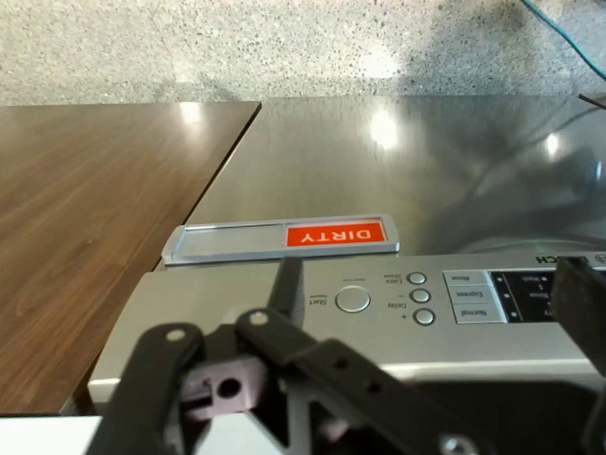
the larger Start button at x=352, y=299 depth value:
282 mm
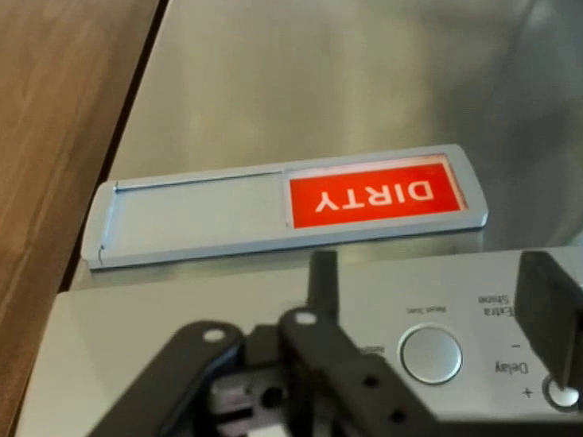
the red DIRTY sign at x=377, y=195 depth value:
266 mm
